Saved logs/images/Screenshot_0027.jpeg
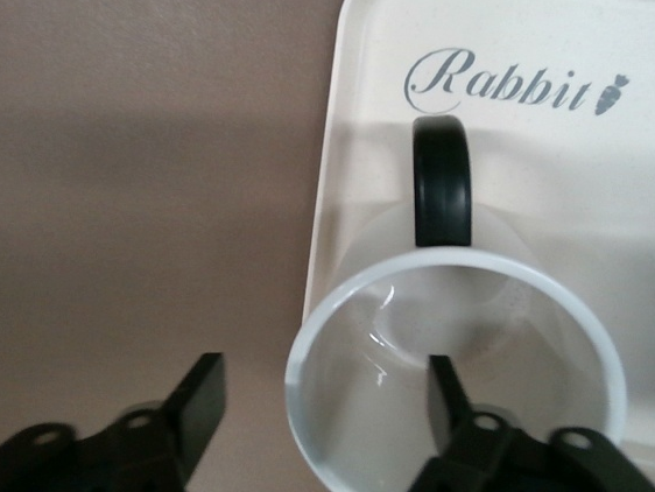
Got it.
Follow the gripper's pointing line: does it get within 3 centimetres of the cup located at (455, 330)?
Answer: no
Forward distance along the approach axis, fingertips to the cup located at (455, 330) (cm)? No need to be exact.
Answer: 5
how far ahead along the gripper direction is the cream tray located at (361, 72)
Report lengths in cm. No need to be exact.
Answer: 3
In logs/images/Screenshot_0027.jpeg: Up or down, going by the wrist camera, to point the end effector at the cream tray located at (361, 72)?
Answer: up
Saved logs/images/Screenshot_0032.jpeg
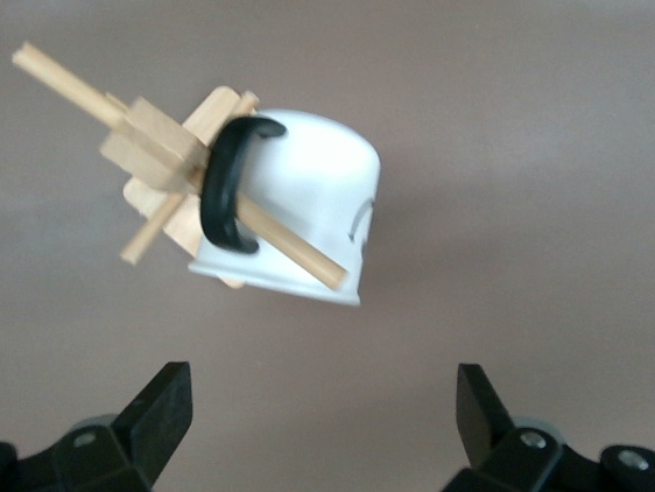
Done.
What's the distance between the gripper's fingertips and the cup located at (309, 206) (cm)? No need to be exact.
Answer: 9
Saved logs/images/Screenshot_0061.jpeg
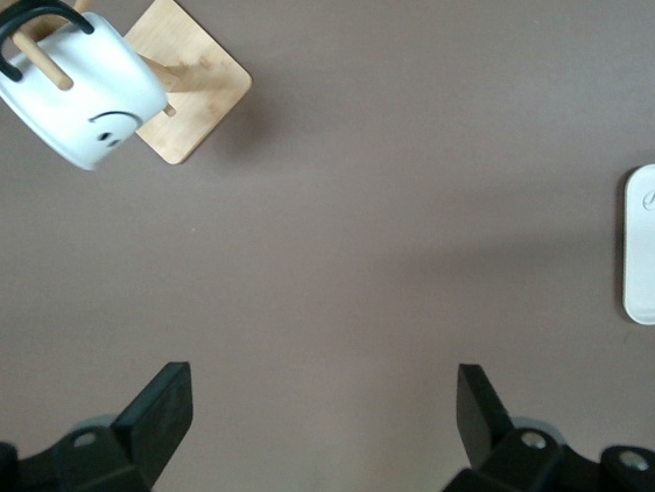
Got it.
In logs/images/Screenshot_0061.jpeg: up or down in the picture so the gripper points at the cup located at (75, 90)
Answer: up
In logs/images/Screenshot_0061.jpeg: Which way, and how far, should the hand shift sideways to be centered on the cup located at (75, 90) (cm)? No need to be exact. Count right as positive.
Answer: -18
